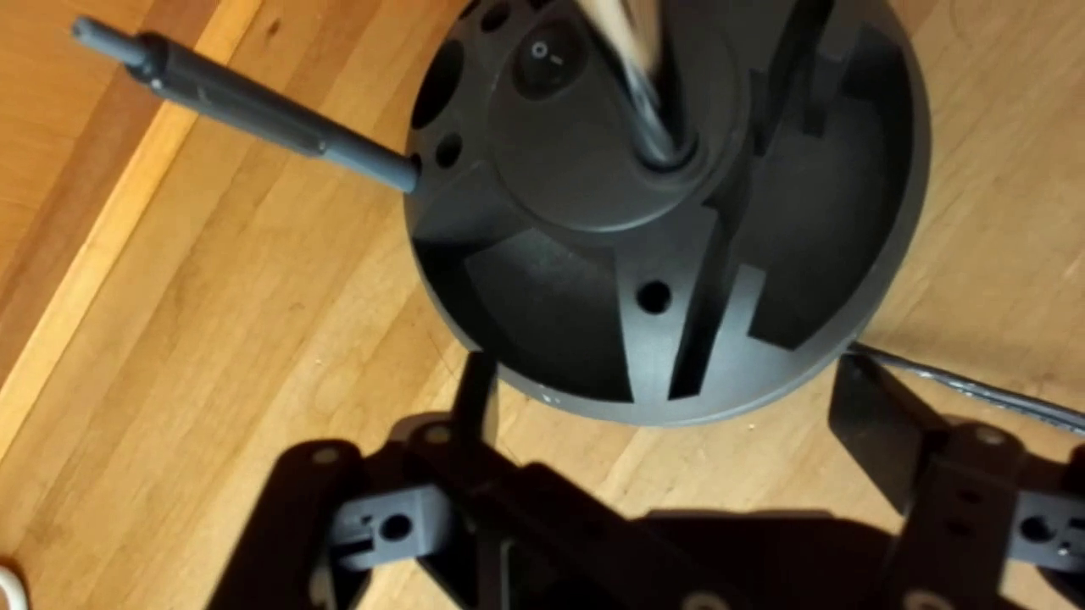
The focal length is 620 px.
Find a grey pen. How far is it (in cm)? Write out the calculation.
Position in the image: (247, 97)
Edges: (233, 127), (255, 82)
Apparent size = √((255 - 233)² + (127 - 82)²) = 50 px
Physical size ≈ 1.2 cm
Depth = focal length × physical size / apparent size = 620 × 1.2 / 50 = 14.9 cm
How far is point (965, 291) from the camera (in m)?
0.204
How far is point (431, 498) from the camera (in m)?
0.113
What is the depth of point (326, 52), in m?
0.298
